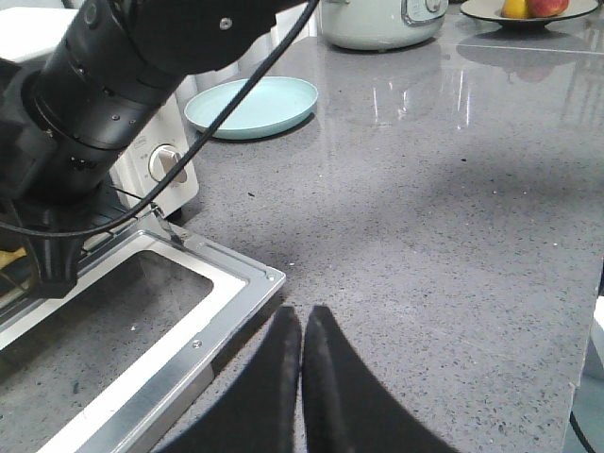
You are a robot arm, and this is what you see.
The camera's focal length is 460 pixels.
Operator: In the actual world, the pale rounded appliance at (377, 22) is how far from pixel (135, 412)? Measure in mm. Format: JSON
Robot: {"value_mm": 766}
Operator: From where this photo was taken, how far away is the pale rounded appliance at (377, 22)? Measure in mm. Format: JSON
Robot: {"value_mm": 844}
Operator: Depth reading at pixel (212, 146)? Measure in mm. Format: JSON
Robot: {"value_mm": 633}
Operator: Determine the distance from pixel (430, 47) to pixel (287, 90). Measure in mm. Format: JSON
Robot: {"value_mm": 308}
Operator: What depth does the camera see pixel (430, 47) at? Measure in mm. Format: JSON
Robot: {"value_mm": 866}
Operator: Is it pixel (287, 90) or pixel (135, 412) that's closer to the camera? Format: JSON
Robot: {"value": "pixel (135, 412)"}
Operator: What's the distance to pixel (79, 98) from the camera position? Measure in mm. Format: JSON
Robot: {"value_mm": 217}
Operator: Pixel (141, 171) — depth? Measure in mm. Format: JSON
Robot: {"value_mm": 411}
